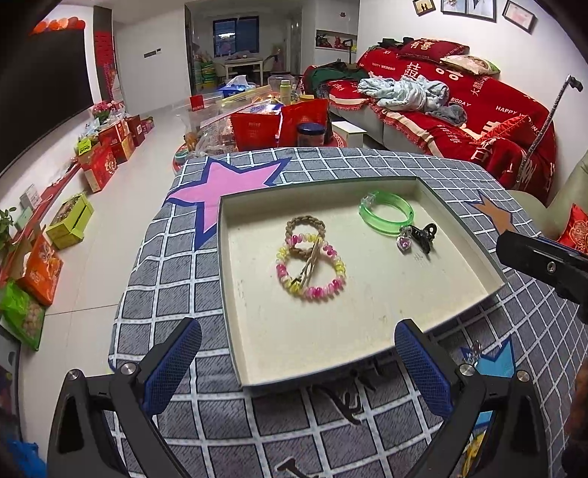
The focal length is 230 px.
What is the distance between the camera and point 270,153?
419 mm

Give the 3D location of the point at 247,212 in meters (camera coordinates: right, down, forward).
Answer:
(-0.057, -0.033, 0.279)

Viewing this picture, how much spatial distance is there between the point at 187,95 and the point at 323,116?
165.08 inches

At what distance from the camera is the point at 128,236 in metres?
1.070

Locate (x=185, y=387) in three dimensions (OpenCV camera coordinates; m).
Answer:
(-0.089, 0.118, 0.143)

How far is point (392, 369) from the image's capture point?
0.516ft

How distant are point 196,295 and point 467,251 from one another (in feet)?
1.063

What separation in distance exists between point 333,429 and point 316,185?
0.262 metres

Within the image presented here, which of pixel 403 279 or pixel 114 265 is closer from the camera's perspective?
pixel 403 279

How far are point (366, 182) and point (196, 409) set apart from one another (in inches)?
12.70

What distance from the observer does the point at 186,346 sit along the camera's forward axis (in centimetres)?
8.8

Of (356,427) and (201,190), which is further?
(201,190)

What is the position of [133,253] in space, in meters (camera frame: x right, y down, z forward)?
(-0.828, 0.060, 0.987)

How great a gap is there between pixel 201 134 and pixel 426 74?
6.415ft

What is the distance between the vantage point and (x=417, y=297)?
0.203 meters

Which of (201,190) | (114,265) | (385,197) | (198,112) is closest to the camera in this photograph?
(385,197)

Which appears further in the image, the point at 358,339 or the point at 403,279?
the point at 403,279

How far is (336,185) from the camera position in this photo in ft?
0.963

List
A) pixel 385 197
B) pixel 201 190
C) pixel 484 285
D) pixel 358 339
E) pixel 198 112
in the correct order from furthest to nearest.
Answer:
pixel 198 112, pixel 201 190, pixel 385 197, pixel 484 285, pixel 358 339

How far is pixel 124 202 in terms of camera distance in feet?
4.271

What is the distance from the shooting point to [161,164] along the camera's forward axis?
5.482ft

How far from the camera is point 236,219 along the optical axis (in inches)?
10.91

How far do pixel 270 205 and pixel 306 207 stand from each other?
46 millimetres
